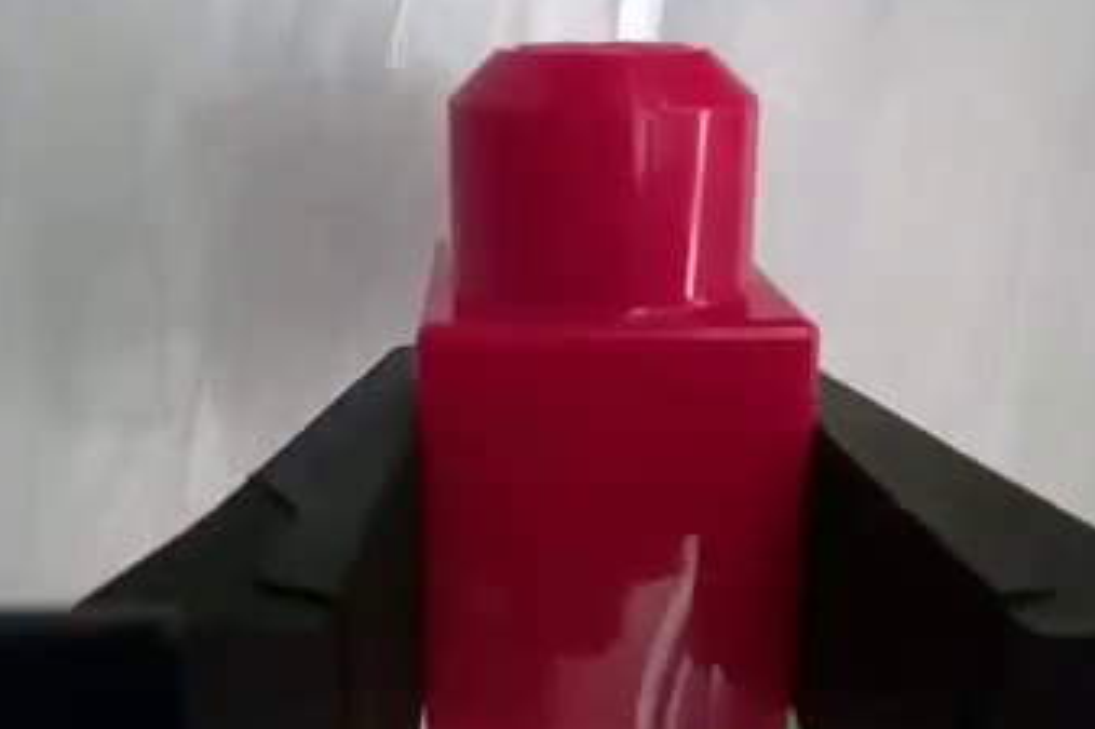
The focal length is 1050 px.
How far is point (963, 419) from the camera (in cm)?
18.6
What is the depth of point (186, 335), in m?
0.167
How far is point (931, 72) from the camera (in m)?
0.182
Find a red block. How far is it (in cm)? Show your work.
Pixel: (620, 351)
Edge pixels: (419, 401), (814, 401)
Apparent size = 814 - 419 = 395 px
Actual size ≈ 3.1 cm
Distance from the camera = focal length × actual size / apparent size = 1050 × 3.1 / 395 = 8.2 cm
